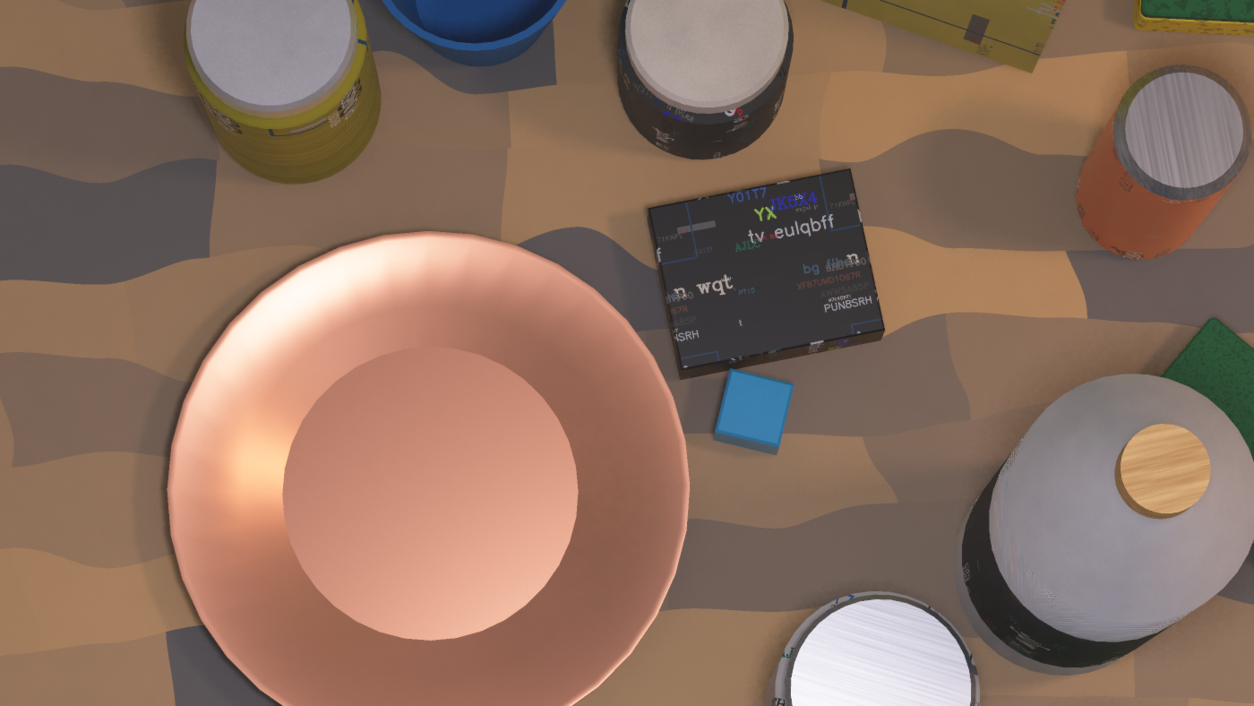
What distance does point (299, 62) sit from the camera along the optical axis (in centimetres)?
156.1

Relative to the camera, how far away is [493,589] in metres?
1.66

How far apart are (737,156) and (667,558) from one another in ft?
0.57

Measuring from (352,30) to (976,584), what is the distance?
1.057 feet

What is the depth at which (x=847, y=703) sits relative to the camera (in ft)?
4.99

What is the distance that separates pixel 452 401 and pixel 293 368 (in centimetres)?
6.6

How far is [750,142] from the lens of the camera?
1683mm

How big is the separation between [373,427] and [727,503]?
0.15 metres

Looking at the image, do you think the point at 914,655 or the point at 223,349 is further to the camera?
the point at 223,349

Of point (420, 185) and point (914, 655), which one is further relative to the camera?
point (420, 185)

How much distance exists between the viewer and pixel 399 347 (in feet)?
5.50

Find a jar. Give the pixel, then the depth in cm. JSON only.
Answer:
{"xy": [285, 83], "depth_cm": 156.0}

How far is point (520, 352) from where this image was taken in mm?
1672

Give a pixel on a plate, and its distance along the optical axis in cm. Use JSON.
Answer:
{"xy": [428, 480], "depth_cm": 166.7}

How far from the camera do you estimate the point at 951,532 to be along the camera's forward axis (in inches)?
65.71

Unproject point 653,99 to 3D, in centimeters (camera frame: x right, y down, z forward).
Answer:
(1.0, -10.0, 161.8)

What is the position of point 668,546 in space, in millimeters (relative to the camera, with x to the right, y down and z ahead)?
(17, 78, 1648)

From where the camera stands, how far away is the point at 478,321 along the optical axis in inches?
65.85
